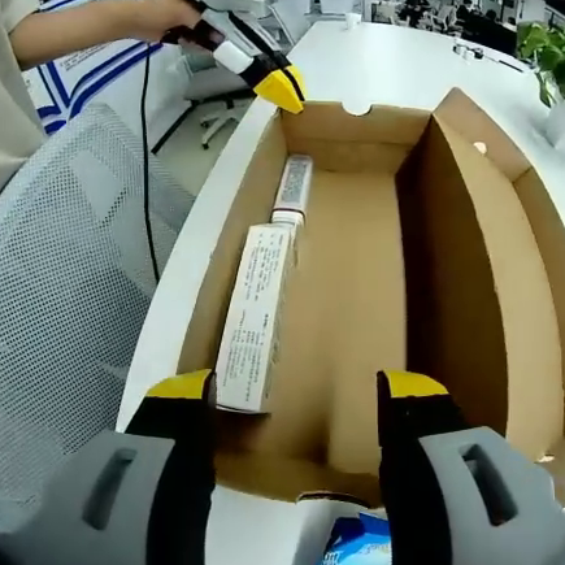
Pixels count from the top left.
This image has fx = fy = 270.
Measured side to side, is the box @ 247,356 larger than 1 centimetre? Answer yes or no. yes
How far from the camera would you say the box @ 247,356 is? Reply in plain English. The box @ 247,356 lies at roughly 13.5 centimetres from the camera.
